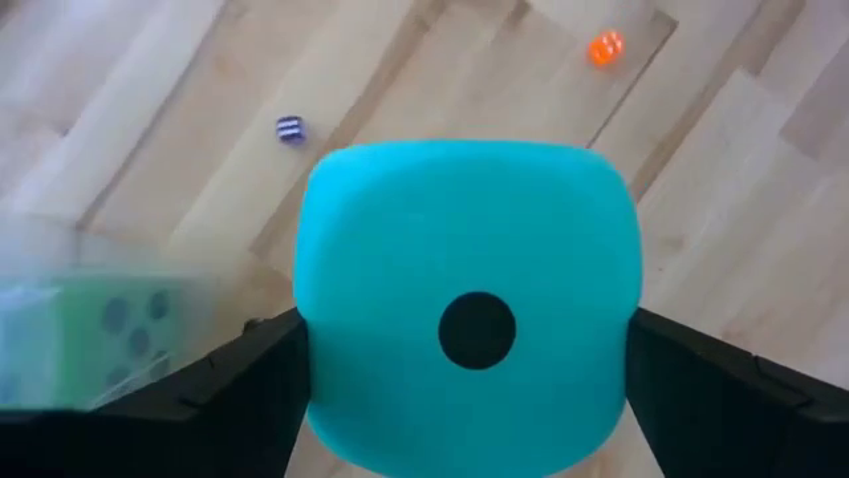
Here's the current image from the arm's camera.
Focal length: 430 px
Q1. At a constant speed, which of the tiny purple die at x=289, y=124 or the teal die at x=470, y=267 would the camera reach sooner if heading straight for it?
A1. the teal die

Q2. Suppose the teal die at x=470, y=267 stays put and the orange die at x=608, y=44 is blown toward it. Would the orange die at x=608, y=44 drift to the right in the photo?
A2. no

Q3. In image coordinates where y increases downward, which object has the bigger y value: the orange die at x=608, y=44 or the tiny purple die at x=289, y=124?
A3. the tiny purple die

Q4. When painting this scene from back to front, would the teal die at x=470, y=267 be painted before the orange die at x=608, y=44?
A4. no

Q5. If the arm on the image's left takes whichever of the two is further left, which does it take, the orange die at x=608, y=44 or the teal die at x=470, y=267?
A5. the teal die

